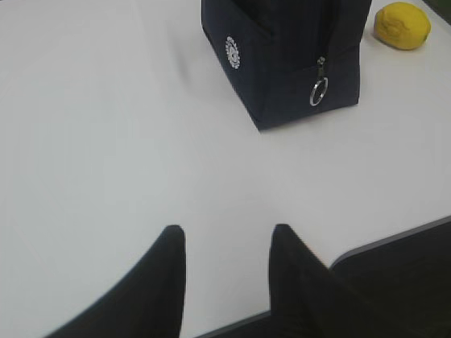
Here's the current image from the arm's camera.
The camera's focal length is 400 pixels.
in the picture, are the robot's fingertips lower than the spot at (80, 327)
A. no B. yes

A.

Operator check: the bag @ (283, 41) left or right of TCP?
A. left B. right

B.

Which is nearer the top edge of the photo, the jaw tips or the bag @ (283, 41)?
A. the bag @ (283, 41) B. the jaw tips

A.

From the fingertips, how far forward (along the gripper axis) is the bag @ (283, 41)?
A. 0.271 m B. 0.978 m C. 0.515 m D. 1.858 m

A.

